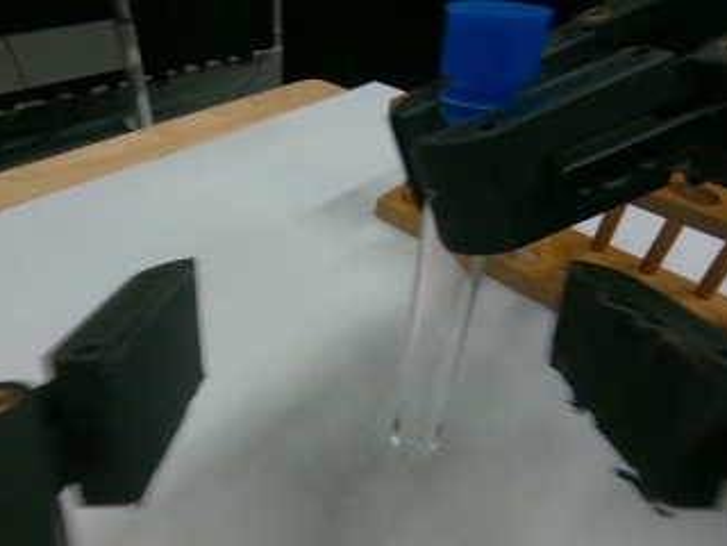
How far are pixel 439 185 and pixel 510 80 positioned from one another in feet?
0.074

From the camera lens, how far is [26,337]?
242mm

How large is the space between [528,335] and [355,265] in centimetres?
10.9

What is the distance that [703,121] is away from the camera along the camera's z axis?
0.258ft

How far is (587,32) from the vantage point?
0.108 meters

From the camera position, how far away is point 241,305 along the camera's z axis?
0.903 feet

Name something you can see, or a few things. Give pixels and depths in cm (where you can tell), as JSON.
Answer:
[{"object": "clear glass tube", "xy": [439, 331]}, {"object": "blue cap", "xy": [494, 53], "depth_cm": 8.2}, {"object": "wooden peg rack", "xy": [664, 244], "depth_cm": 29.2}]

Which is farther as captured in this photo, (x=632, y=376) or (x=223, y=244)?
(x=223, y=244)

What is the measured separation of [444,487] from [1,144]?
1.968m

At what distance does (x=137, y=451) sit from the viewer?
0.230ft

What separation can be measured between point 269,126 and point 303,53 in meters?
1.028

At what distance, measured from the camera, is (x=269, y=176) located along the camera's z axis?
388 mm

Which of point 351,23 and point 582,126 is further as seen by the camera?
point 351,23

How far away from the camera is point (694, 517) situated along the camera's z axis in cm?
20.8

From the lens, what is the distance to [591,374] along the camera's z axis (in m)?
0.089

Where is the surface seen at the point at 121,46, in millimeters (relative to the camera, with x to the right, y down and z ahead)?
(-771, -720, 1515)

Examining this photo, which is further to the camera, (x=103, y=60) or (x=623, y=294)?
(x=103, y=60)

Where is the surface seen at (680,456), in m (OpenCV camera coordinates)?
(0.043, 0.025, 0.070)
